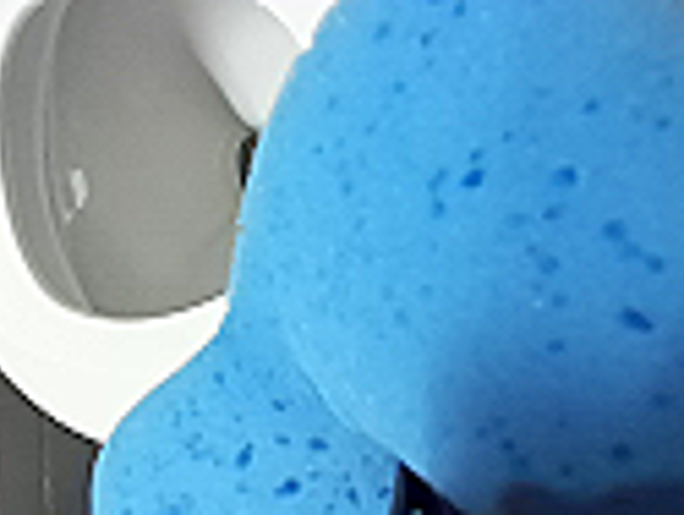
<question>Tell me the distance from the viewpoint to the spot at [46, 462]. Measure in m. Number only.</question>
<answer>0.841</answer>
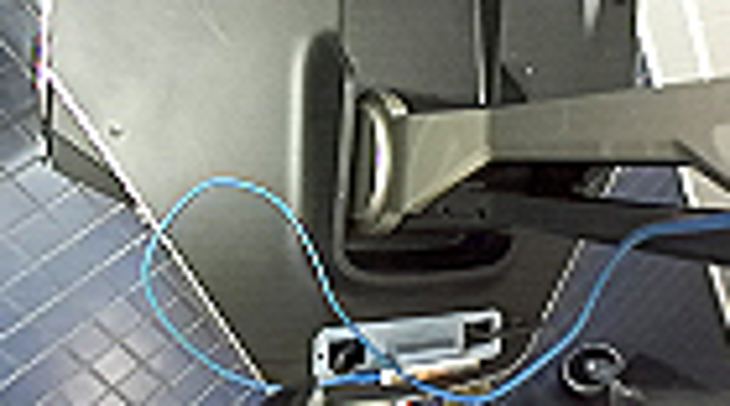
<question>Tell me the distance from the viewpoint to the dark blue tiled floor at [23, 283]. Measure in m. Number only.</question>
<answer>0.646</answer>
